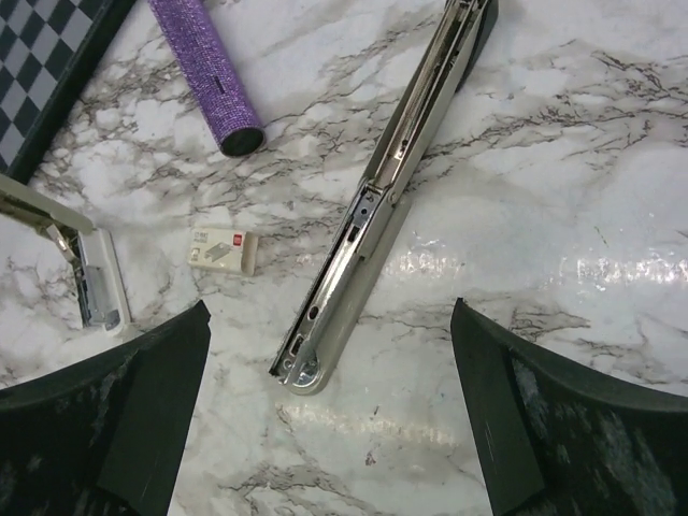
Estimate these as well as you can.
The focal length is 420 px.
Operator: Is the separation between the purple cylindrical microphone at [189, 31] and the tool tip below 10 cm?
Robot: No.
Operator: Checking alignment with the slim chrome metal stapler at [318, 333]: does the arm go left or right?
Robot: That's left.
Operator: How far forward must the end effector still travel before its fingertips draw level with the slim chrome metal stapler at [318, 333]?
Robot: Close to 2.1 in.
